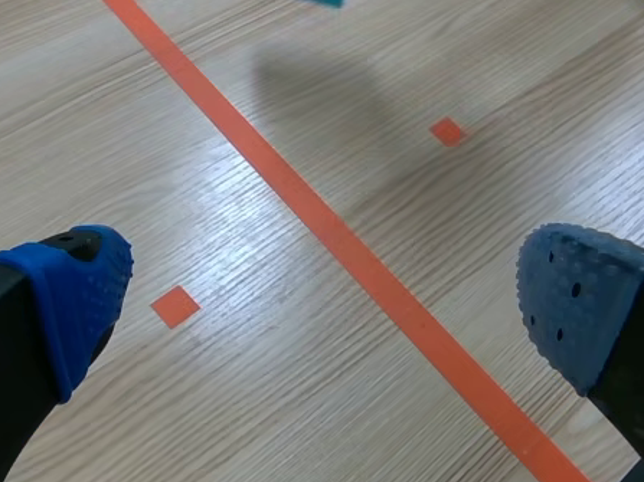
The range from the camera to the surface at (594, 207) is 37.3 cm.
The range from the camera to the surface at (349, 380) is 30.3 cm.
The range from the camera to the surface at (192, 468) is 27.4 cm.
